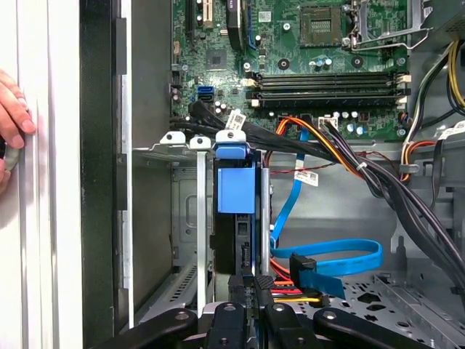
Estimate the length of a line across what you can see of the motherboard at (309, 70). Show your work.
Real size: about 24.4 cm
Edge pixels: (172, 70), (407, 70)
Size in the image = 407 - 172 = 235 px
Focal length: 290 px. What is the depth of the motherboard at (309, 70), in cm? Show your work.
Depth = focal length * real size / size in the image = 290 * 24.4 / 235 = 30.1 cm
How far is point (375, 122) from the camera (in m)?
0.296
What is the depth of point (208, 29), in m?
0.309
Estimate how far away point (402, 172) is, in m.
0.277
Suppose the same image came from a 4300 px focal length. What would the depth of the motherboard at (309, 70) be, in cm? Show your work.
Depth = focal length * real size / size in the image = 4300 * 24.4 / 235 = 446.5 cm
